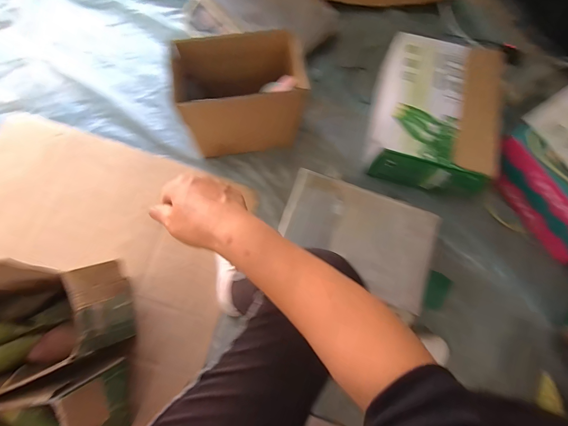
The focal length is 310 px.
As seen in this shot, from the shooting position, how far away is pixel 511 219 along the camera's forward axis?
2.683 feet

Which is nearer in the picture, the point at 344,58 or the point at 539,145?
the point at 539,145

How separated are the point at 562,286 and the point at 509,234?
0.155 meters

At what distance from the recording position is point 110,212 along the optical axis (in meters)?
0.780

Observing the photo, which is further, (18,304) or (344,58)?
(344,58)

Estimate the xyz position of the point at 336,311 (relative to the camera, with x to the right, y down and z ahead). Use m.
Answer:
(0.038, 0.072, 0.226)

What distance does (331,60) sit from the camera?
93.8 centimetres

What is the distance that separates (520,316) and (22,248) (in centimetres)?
124.9

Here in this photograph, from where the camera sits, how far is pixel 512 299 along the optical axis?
0.802 metres

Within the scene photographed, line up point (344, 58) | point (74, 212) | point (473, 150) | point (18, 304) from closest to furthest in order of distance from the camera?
point (18, 304), point (473, 150), point (74, 212), point (344, 58)

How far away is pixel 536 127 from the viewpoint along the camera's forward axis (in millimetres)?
746

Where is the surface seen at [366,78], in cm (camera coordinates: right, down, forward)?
(24.8, -40.9, 92.4)

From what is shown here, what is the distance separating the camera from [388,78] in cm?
79.9

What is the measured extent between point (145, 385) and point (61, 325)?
0.708ft

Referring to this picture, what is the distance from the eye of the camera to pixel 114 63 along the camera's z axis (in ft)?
2.884

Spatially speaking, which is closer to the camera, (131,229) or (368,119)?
(131,229)

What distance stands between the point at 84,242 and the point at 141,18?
0.693m

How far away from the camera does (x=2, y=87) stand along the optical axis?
827 millimetres

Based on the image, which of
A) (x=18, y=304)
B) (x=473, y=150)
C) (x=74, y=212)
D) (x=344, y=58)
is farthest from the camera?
(x=344, y=58)

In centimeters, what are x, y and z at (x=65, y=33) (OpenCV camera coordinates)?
(-66.3, -54.6, 89.0)

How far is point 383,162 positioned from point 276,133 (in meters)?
0.266

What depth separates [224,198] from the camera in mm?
288

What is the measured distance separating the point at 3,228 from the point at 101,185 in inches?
9.68
